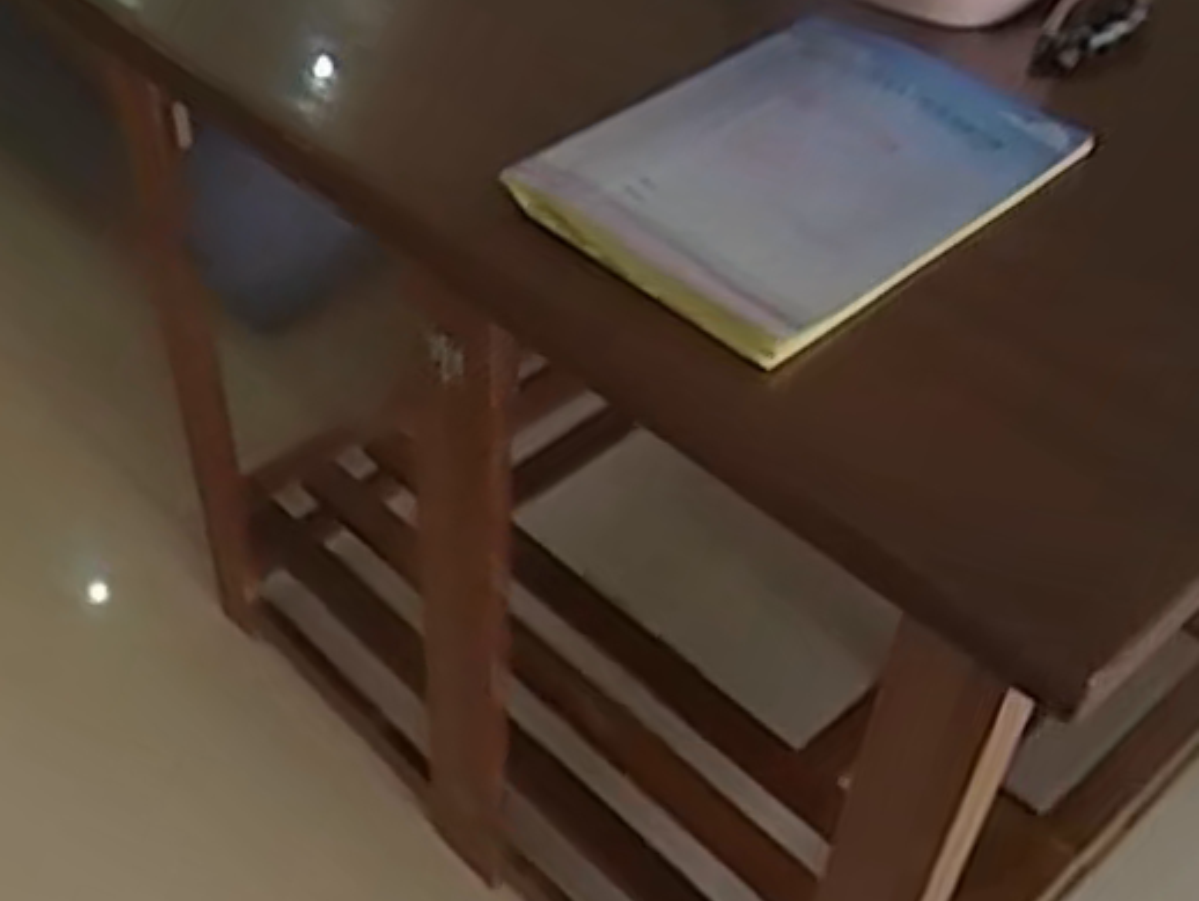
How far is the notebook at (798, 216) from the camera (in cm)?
77.7
